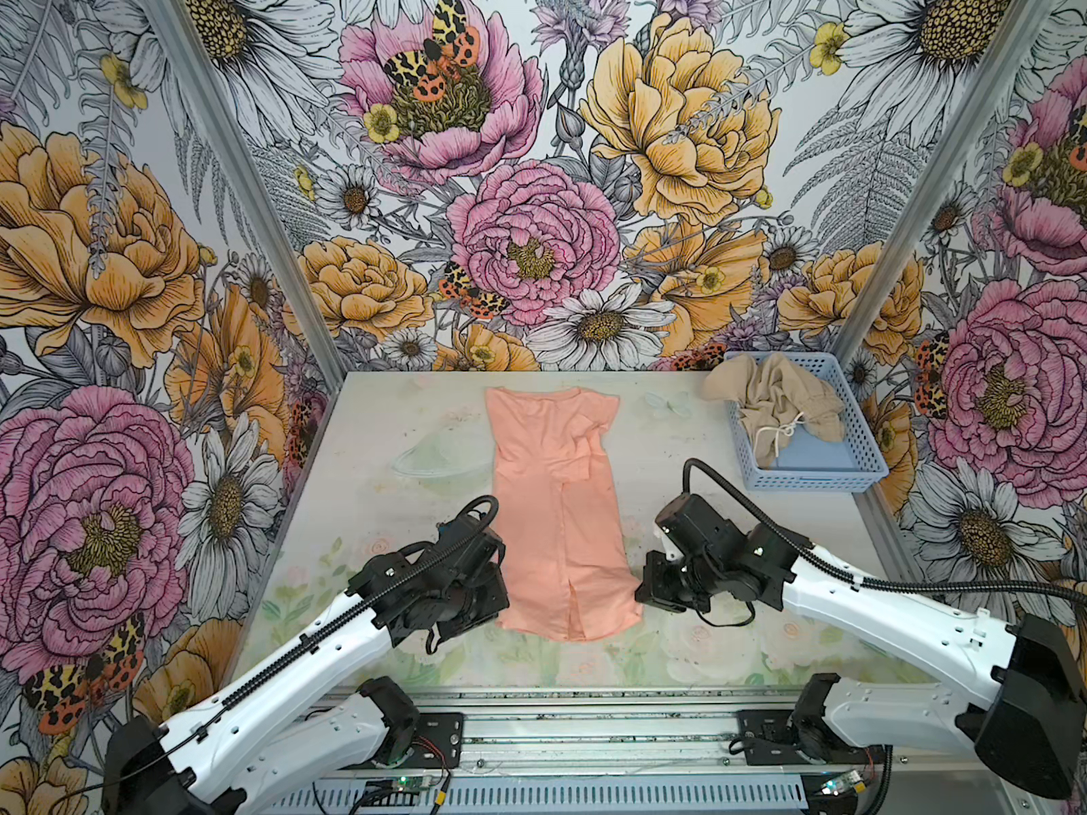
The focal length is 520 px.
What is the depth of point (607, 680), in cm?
81.5
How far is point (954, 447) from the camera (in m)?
0.893
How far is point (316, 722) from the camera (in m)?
0.584
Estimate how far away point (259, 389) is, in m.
0.962
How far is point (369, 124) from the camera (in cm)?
85.1
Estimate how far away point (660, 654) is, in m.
0.846
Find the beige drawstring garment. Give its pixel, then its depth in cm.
(770, 396), 108.8 cm
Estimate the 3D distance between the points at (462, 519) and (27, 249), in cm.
54.0
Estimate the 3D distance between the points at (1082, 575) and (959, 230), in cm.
56.4
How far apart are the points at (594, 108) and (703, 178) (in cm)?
22.8
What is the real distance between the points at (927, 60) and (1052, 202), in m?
0.287
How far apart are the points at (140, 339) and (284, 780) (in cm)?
57.4
